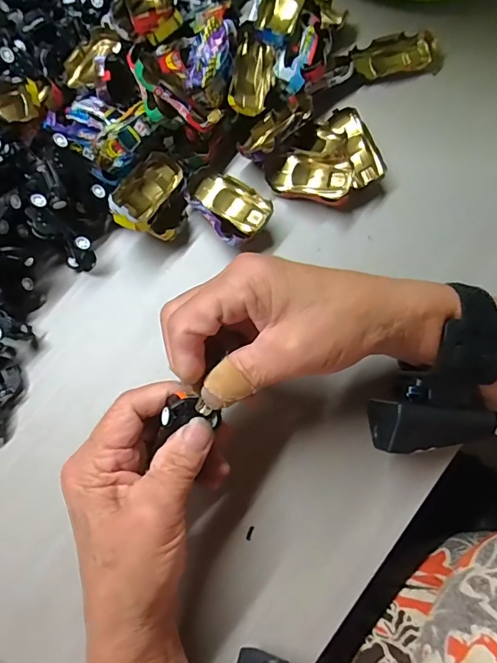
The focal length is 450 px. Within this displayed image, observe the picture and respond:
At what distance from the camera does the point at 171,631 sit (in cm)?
23.3

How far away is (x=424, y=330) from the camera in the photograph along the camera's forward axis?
223mm

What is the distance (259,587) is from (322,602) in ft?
0.129

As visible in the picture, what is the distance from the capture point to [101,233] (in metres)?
0.339

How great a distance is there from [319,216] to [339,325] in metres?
0.158

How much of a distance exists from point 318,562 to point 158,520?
0.127m

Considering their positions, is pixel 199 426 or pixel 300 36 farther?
pixel 300 36

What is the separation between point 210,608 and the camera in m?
0.269

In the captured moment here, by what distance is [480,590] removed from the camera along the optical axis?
223 mm

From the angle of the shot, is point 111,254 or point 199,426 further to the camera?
point 111,254

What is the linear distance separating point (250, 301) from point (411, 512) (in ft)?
0.592

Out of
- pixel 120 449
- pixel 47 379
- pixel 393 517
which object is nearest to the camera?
pixel 120 449

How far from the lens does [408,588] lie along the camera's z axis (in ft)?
1.052

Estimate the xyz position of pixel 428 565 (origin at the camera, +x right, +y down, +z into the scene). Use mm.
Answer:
(132, 172, 329)

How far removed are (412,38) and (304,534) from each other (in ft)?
1.274

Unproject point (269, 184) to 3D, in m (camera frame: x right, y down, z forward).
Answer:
(0.016, -0.110, 0.335)

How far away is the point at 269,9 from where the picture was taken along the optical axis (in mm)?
331

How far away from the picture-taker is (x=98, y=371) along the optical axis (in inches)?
12.48

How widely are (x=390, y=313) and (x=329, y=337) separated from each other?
0.111ft

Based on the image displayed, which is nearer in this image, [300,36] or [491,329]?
[491,329]

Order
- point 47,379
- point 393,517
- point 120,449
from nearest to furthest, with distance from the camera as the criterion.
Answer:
point 120,449 < point 393,517 < point 47,379

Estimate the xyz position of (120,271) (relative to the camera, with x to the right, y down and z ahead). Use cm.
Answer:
(-9.5, -4.5, 33.3)

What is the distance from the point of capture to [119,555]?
202mm
